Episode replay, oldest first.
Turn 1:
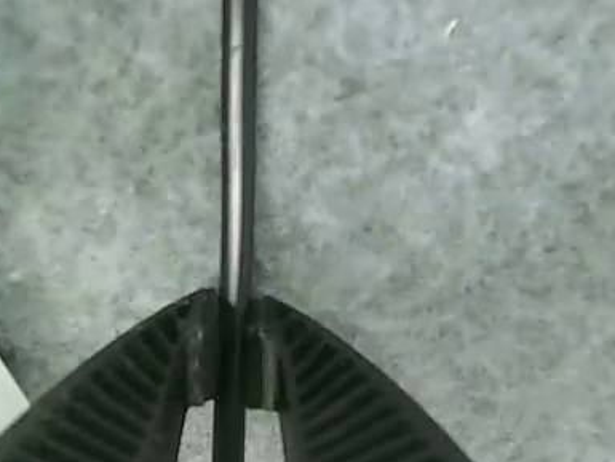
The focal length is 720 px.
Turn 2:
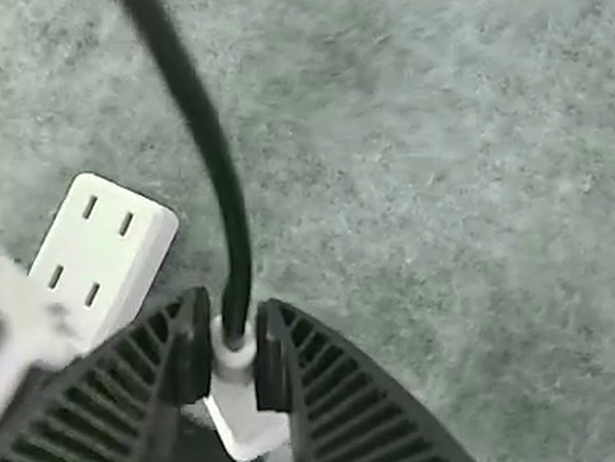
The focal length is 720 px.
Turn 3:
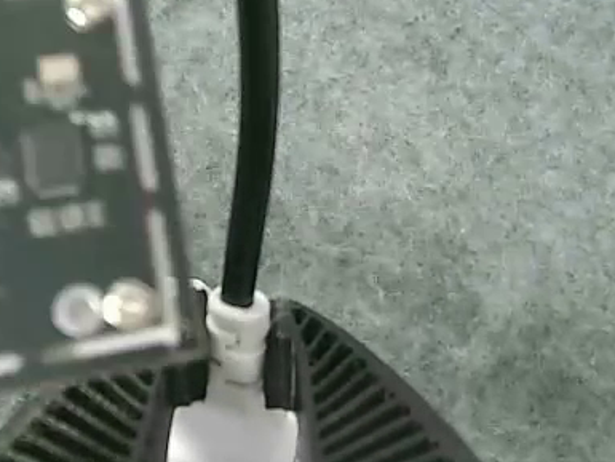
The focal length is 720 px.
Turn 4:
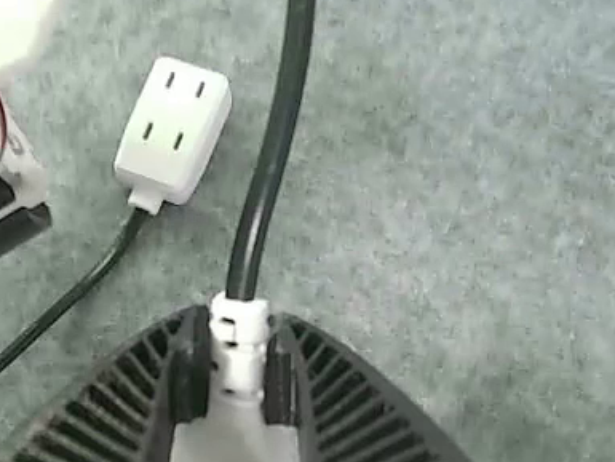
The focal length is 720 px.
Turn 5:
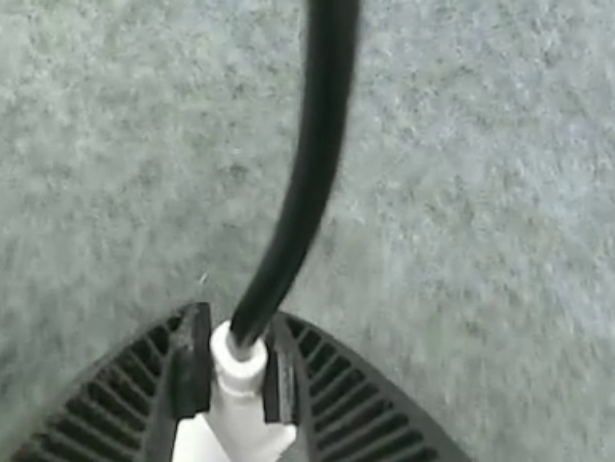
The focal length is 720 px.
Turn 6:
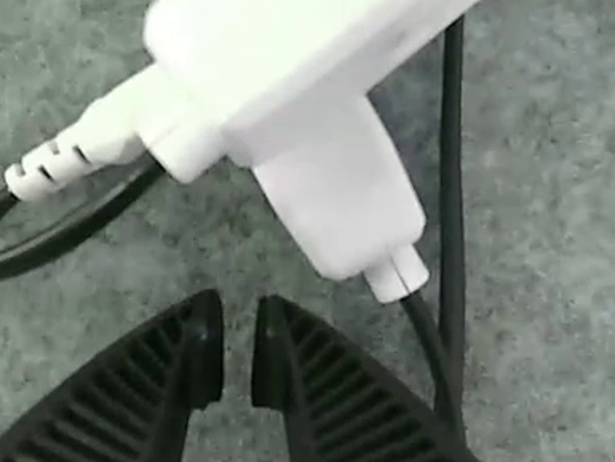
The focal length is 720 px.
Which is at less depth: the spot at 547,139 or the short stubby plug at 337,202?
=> The short stubby plug at 337,202
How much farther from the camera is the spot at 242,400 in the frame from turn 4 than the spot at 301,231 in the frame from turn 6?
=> 2.3 cm
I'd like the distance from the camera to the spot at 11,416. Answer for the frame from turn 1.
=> About 13.9 cm
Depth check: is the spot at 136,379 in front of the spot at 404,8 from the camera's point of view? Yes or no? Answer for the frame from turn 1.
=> Yes
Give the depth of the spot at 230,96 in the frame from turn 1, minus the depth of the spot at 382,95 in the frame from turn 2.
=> -11.7 cm
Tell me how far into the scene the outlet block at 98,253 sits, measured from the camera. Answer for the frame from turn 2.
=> About 21.4 cm
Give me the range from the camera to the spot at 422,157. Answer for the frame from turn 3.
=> About 24.8 cm
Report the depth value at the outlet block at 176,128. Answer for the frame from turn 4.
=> About 26.9 cm
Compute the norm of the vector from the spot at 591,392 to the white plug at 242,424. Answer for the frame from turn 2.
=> About 12.7 cm
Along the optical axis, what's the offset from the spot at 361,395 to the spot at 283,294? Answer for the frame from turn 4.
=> About 15.0 cm
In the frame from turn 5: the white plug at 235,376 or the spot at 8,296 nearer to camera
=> The white plug at 235,376
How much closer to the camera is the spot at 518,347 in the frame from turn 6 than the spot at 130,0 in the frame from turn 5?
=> 8.5 cm
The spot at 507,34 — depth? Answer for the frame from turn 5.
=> About 26.4 cm
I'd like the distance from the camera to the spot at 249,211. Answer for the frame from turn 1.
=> About 13.4 cm
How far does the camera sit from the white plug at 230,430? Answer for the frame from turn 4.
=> About 13.1 cm
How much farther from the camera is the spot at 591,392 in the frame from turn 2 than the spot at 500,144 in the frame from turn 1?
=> 8.3 cm
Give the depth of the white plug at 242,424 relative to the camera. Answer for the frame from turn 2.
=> About 13.7 cm
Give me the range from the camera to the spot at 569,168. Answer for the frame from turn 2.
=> About 23.8 cm
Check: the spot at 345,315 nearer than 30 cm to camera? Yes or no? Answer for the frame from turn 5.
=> Yes
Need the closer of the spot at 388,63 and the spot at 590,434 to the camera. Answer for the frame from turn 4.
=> The spot at 590,434
